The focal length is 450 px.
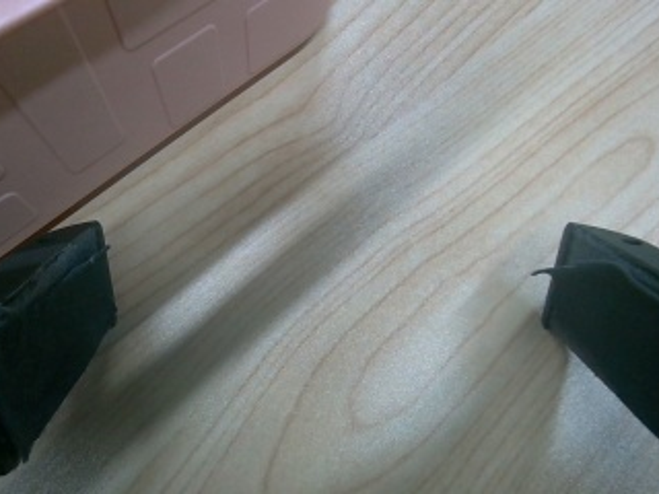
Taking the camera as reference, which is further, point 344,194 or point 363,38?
point 363,38

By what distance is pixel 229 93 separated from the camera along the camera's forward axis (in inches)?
4.38

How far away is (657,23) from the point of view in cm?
13.9

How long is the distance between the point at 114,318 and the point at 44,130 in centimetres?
3.9

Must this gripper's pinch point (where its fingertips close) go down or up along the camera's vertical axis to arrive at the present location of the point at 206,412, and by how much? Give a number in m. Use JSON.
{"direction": "down", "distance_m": 0.026}

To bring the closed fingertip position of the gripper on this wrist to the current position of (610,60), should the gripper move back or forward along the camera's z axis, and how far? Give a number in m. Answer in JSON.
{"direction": "forward", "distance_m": 0.019}

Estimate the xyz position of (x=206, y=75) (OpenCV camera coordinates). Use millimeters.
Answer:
(-28, -39, 99)

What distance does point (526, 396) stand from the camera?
9.2cm

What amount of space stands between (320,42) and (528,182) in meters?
0.067

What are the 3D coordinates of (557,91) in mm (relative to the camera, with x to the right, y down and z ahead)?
(61, -42, 125)

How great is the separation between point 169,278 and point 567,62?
122mm

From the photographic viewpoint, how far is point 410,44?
5.06 inches

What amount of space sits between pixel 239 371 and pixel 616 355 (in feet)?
0.216

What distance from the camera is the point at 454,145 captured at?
11.6 cm

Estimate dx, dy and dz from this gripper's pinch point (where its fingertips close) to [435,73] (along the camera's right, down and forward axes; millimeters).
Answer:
(28, -54, 12)

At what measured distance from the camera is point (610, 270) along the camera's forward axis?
0.241 ft

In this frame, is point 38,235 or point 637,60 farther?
point 637,60

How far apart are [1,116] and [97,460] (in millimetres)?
63

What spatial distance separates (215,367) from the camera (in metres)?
0.089

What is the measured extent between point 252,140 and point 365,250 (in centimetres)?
4.0

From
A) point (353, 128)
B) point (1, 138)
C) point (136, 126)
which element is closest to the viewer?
point (1, 138)

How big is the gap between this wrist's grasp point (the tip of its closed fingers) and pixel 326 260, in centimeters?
1.3

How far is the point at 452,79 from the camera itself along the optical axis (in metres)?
0.124

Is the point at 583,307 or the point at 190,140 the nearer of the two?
the point at 583,307

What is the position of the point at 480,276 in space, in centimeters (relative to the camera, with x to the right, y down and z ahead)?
(3.3, 0.7, 10.2)

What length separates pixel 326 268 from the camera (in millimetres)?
99

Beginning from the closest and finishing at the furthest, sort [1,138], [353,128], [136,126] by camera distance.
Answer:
[1,138]
[136,126]
[353,128]
